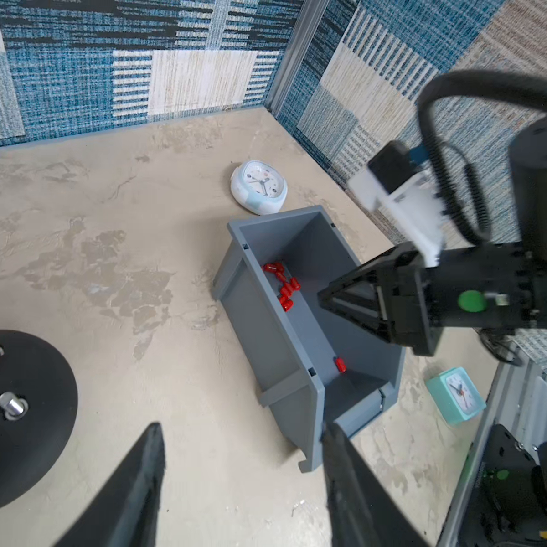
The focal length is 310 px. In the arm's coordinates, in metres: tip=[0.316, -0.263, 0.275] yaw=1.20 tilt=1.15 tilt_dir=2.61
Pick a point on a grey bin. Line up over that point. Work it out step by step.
Grey bin: at (294, 343)
Where the gripper would land: (154, 492)
Offset right in the image ≈ 0.099 m
Offset up in the image ≈ 0.105 m
Image right, in the arm's axes = (cos(yaw), sin(yaw)) = (cos(1.20), sin(1.20)) = (0.362, 0.932)
Image up, in the arm's axes = (-sin(yaw), cos(yaw)) = (-0.932, 0.362)
Move = offset right × image right + offset up × image up = 0.099 × (0.362, 0.932) + 0.105 × (-0.932, 0.362) = (-0.062, 0.130) m
New position = tip + move = (0.316, -0.263) + (-0.062, 0.130) = (0.254, -0.133) m
Distance to move = √((-0.062)² + 0.130²) = 0.144 m
Lined up already (within 0.02 m)? 0.144 ≥ 0.02, so no
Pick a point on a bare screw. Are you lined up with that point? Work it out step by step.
Bare screw: at (15, 405)
Where the gripper would land: (154, 492)
Offset right in the image ≈ -0.104 m
Offset up in the image ≈ 0.035 m
Image right, in the arm's axes = (cos(yaw), sin(yaw)) = (cos(1.20), sin(1.20)) = (0.362, 0.932)
Image up, in the arm's axes = (-sin(yaw), cos(yaw)) = (-0.932, 0.362)
Move = offset right × image right + offset up × image up = -0.104 × (0.362, 0.932) + 0.035 × (-0.932, 0.362) = (-0.070, -0.084) m
New position = tip + move = (0.316, -0.263) + (-0.070, -0.084) = (0.246, -0.347) m
Distance to move = √((-0.070)² + (-0.084)²) = 0.109 m
Lined up (within 0.02 m)? 0.109 ≥ 0.02, so no
